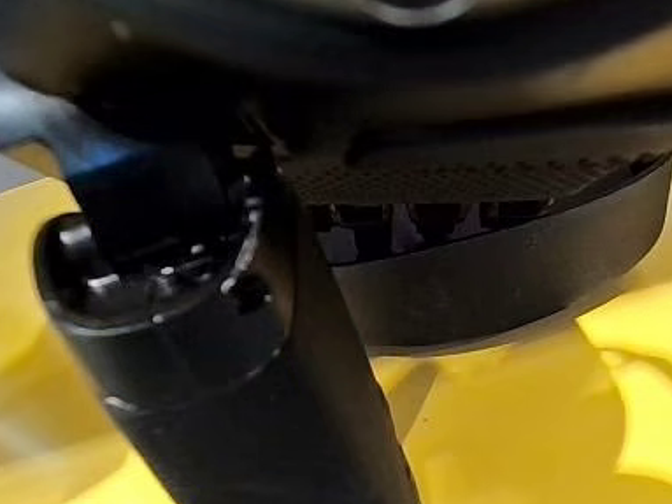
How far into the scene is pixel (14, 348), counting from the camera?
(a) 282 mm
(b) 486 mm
a
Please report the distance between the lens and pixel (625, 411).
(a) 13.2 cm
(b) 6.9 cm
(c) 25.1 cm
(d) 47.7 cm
a
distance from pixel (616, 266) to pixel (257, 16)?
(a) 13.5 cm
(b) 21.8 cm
a
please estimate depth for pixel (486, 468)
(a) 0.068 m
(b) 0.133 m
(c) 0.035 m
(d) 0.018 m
b
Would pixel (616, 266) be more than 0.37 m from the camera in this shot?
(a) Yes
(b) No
b
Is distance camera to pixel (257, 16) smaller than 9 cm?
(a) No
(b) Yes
b
